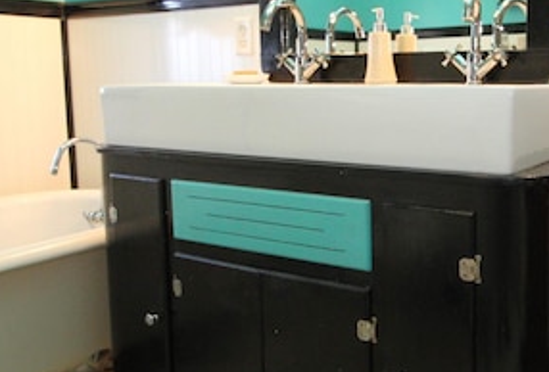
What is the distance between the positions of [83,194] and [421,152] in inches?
62.9

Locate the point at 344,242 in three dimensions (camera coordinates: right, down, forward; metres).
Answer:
(0.13, 0.11, 1.30)

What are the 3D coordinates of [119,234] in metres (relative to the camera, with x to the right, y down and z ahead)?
(-0.35, 0.11, 1.73)

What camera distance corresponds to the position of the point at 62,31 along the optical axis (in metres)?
2.65

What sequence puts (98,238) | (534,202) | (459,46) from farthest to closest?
1. (98,238)
2. (459,46)
3. (534,202)

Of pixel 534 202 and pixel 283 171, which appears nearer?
pixel 534 202

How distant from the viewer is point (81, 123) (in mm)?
2692

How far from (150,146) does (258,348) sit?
0.52 metres

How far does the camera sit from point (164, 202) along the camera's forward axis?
5.29 feet

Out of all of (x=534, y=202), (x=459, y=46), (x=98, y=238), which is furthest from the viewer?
(x=98, y=238)

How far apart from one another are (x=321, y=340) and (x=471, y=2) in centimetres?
81

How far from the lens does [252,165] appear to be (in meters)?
1.42

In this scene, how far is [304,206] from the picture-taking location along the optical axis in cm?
135

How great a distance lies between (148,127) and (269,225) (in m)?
0.41

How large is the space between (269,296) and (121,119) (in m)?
0.57

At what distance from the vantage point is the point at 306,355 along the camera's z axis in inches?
54.3

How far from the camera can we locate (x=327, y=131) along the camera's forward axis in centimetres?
132

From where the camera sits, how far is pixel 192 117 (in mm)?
1535

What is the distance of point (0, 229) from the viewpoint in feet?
7.99

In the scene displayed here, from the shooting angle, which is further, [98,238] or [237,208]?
[98,238]

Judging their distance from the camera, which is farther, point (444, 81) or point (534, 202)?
point (444, 81)

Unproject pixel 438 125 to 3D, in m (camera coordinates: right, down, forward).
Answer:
(0.28, -0.10, 1.16)

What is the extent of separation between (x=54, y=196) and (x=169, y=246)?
3.42ft
